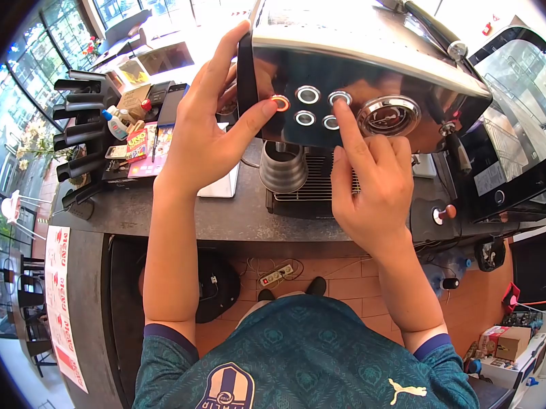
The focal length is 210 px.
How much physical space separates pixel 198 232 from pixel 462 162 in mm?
604

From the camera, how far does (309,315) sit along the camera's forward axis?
1.055ft

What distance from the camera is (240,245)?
134.9 centimetres

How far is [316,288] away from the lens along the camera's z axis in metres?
1.286

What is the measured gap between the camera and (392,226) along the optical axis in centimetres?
18.0

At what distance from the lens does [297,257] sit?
134.4 centimetres

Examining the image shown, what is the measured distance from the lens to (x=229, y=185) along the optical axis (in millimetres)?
566

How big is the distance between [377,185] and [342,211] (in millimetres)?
46

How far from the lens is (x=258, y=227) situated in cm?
57.9

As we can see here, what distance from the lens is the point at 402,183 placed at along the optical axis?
166 millimetres

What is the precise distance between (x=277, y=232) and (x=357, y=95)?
441mm

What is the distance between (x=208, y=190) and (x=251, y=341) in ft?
1.361

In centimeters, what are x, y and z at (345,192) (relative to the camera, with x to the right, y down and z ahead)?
(7.0, -1.2, 19.4)

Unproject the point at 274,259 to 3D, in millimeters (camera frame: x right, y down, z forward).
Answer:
(7, 361, 1359)

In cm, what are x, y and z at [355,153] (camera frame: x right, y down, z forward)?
(6.9, -4.3, 16.4)

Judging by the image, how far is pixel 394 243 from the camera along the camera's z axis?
19.2 centimetres

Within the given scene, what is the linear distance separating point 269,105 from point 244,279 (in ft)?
4.230

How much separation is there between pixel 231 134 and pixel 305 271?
127.4 cm
